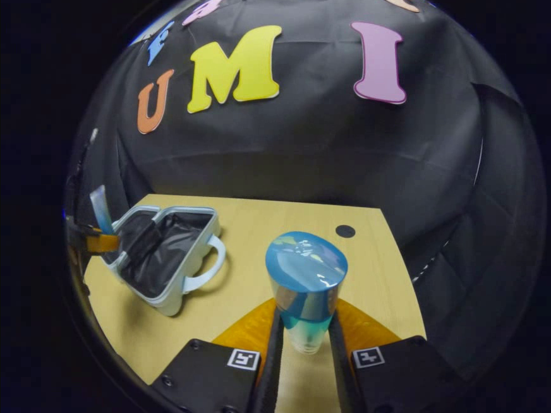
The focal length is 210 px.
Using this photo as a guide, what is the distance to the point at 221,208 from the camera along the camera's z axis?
72.8 centimetres

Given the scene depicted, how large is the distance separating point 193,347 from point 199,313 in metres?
0.361

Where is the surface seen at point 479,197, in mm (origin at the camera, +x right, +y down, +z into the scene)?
(762, -74, 504)

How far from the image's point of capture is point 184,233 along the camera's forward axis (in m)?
0.565

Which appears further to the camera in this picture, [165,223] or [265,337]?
[165,223]

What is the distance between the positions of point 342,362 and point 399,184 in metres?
0.704

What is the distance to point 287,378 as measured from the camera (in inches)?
8.72

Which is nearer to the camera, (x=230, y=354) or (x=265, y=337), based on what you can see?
(x=230, y=354)

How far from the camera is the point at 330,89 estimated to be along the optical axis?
51.0 cm

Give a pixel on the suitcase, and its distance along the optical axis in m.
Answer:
[168,254], 0.489 m

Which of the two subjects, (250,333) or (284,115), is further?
(284,115)

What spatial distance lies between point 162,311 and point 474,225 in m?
1.034

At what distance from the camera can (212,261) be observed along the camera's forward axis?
0.485m

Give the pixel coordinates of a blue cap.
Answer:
[306,280]

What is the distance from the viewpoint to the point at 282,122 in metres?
0.596

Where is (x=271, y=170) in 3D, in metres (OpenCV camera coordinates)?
(-0.015, -0.138, 0.692)

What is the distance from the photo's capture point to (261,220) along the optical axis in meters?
0.647

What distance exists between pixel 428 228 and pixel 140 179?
1.326m

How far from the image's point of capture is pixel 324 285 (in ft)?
0.245
